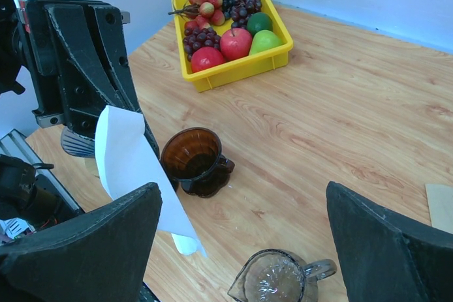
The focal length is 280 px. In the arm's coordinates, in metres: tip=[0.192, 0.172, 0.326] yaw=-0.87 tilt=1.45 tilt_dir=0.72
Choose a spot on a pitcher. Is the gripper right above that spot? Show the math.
Pitcher: pixel (274, 287)
Where the gripper would land: (273, 270)
Error right in the picture ≈ 0.000 m
Error up in the picture ≈ -0.020 m
Picture right, in the arm's axes = (cos(yaw), sin(yaw)) = (cos(-0.87), sin(-0.87)) = (0.645, -0.764)
Picture up, in the arm's axes = (-sin(yaw), cos(yaw)) = (0.764, 0.645)
Move = error right × picture right + error up × picture up = 0.000 × (0.645, -0.764) + (-0.020) × (0.764, 0.645) = (-0.015, -0.013) m
Target = tip + move = (0.192, 0.172) + (-0.015, -0.013) = (0.177, 0.159) m
Length of the move = √((-0.015)² + (-0.013)²) = 0.01985 m
Lined up (within 0.02 m)? 0.01985 < 0.02, so yes
